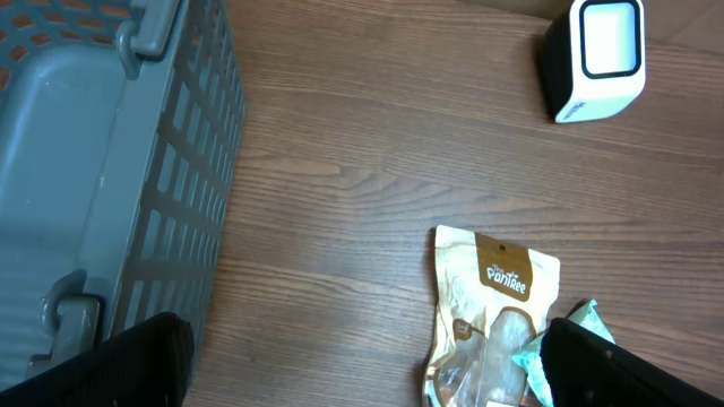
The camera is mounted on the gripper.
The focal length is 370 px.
Horizontal and vertical move so the jaws point at the scanner @ [600, 51] (cm)?
Right: 25.7 centimeters, up: 4.8 centimeters.

How far forward is the scanner @ [600, 51], measured from the fingertips along where the gripper points (cm)?
35.8 centimeters.

